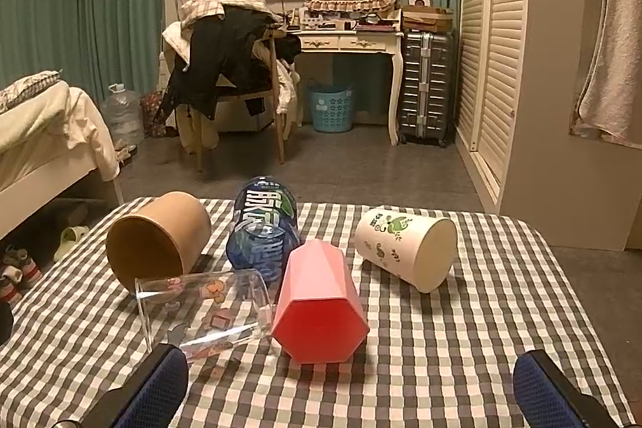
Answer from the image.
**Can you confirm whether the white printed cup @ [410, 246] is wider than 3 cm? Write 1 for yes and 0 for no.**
1

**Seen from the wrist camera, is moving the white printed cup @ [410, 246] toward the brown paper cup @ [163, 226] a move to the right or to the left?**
left

